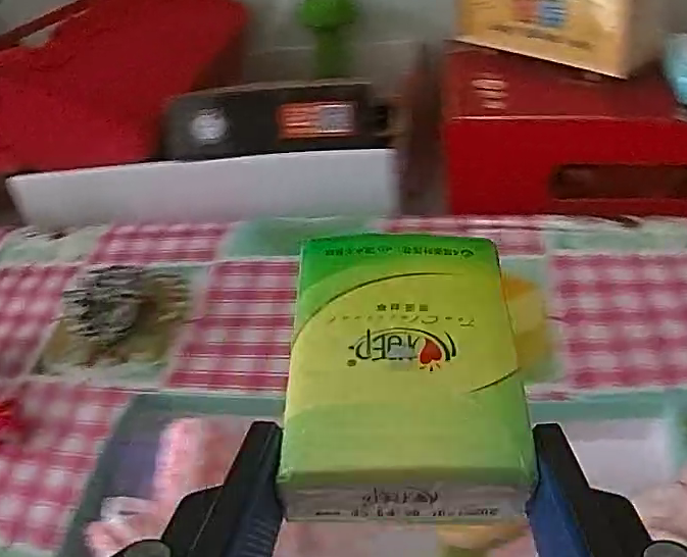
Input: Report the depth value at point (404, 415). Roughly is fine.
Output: Somewhere near 0.11 m.
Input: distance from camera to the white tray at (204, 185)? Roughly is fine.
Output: It's roughly 0.55 m from the lens.
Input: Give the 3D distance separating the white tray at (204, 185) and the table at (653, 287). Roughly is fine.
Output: ~0.38 m
